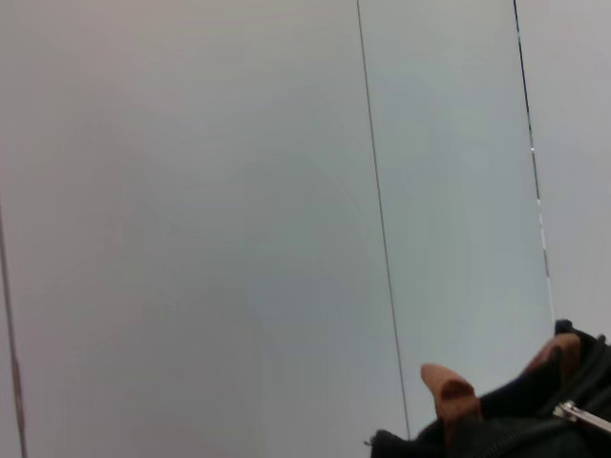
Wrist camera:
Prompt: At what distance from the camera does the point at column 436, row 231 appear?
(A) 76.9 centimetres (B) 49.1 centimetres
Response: (A)

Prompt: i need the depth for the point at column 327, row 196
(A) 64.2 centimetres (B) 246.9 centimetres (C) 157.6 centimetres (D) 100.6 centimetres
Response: (A)

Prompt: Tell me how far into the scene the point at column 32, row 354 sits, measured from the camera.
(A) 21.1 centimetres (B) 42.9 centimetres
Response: (B)

